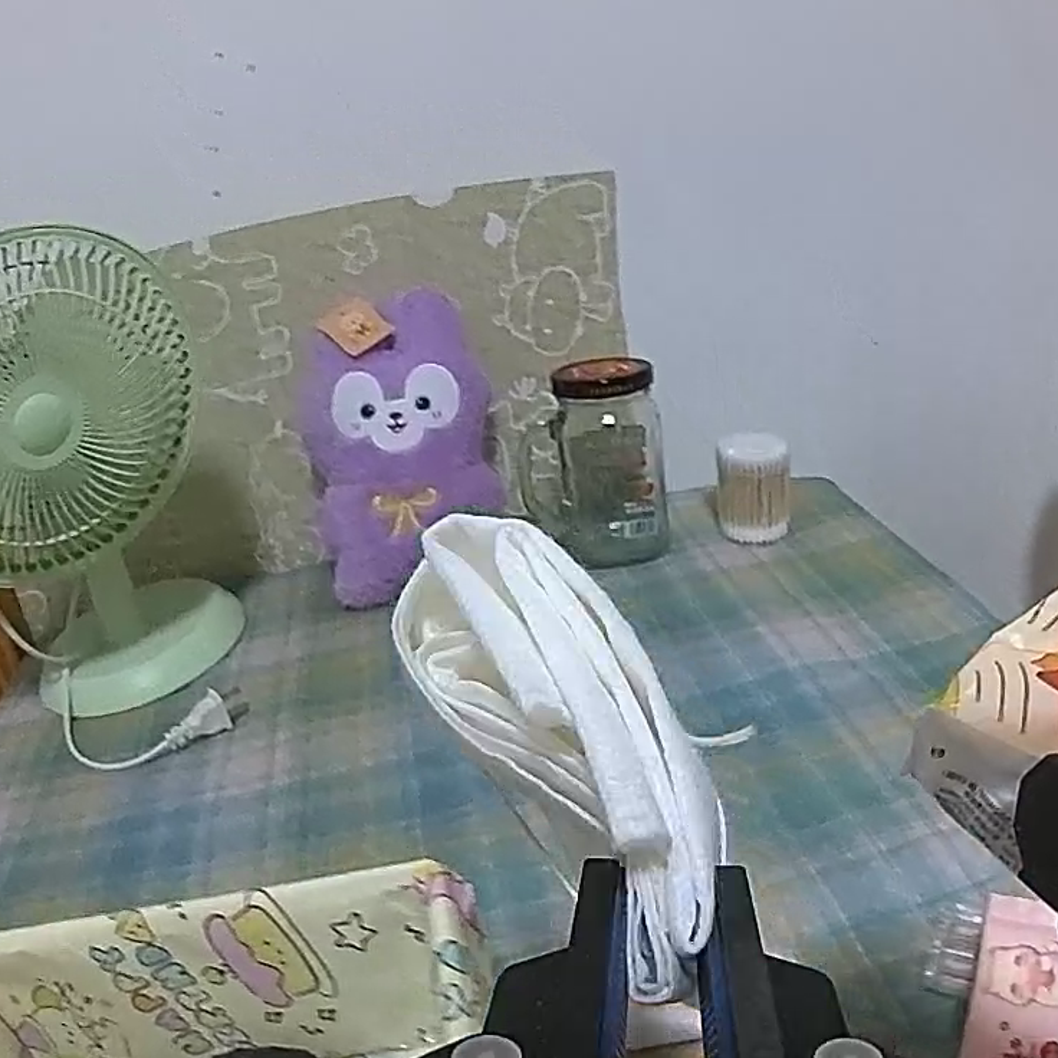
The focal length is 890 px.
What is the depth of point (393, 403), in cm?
58.0
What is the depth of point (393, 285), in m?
0.61
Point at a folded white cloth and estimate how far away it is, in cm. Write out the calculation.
Pixel: (557, 659)
Opposite edges: (519, 793), (664, 691)
Size in pixels = √((664 − 519)² + (793 − 691)²) = 177 px
Physical size ≈ 2.4 cm
Depth = focal length × physical size / size in pixels = 890 × 2.4 / 177 = 12.1 cm
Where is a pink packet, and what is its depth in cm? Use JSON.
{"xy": [1015, 1017], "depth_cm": 27.5}
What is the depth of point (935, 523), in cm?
85.1
